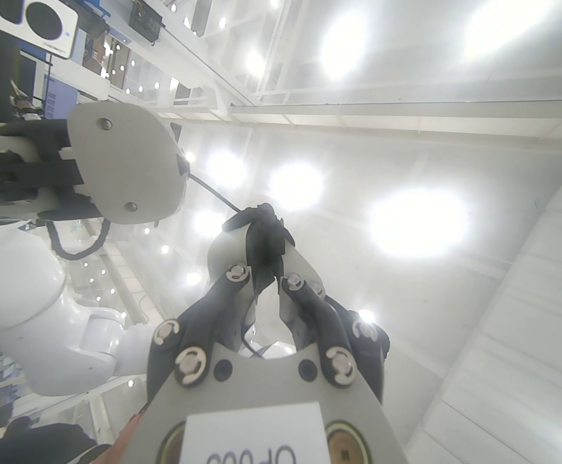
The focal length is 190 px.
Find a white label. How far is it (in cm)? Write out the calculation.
Position in the image: (290, 434)
Opposite edges: (185, 433), (324, 433)
Apparent size = 324 - 185 = 139 px
Physical size ≈ 3.6 cm
Distance from the camera = focal length × physical size / apparent size = 190 × 3.6 / 139 = 4.9 cm
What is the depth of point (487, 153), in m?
3.798
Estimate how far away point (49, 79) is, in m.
3.743
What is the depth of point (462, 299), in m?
4.069
